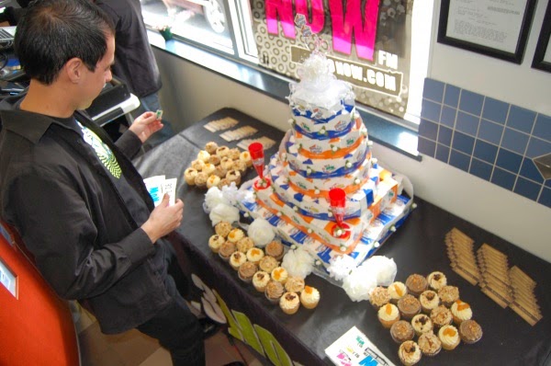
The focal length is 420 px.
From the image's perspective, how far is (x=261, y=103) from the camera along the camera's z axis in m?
2.29

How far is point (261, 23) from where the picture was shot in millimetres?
2193

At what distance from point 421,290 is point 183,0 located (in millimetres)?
2523

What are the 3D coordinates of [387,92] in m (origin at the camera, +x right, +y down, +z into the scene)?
(0.48, -0.39, 1.80)

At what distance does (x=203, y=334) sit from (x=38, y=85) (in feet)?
4.80

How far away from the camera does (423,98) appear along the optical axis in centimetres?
151

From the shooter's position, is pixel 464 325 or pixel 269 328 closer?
pixel 464 325

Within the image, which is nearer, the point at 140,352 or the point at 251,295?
the point at 251,295

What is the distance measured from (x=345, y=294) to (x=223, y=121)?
4.26 feet

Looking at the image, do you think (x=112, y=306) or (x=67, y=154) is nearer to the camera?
(x=67, y=154)

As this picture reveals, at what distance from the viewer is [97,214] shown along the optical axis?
1.27m

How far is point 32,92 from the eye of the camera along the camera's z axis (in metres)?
1.15

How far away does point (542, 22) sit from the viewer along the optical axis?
1.11 meters

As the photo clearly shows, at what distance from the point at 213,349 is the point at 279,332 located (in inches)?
33.2

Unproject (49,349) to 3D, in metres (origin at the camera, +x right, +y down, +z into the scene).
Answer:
(-0.93, 0.69, 1.74)

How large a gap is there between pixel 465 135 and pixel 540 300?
1.90ft

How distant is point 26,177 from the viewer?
1086 millimetres

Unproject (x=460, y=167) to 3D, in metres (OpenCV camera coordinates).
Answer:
(0.67, -0.06, 1.54)

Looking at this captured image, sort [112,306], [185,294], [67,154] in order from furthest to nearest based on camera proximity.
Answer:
[185,294] > [112,306] > [67,154]

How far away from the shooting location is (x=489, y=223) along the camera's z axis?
1581mm

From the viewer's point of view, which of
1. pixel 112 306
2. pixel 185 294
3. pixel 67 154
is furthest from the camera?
pixel 185 294

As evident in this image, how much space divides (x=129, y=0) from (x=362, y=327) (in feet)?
6.83

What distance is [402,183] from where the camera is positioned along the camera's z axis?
1688 mm
